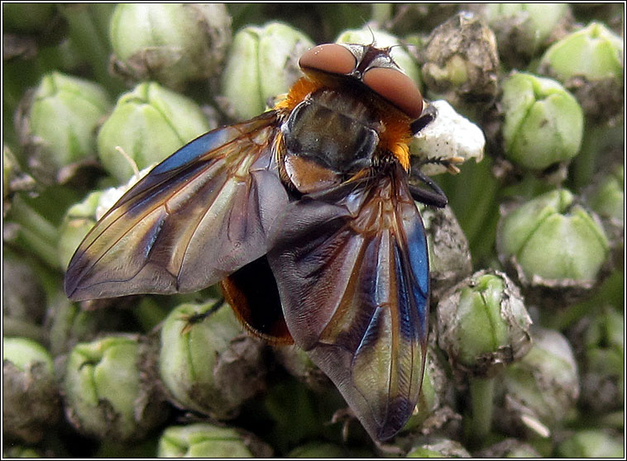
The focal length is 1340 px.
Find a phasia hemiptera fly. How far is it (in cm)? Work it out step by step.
Position in the image: (297, 229)
Opposite edges: (131, 189), (426, 262)
Span in the image = sqrt((426 - 131)^2 + (262 - 189)^2) = 304 px
Real span: about 1.0 cm
Depth = focal length * real span / span in the image = 1340 * 1.0 / 304 = 4.4 cm
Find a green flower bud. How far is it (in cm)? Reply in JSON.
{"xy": [169, 40], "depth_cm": 5.1}
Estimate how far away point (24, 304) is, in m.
0.053
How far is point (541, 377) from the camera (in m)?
0.049
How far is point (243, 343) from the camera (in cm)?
4.8
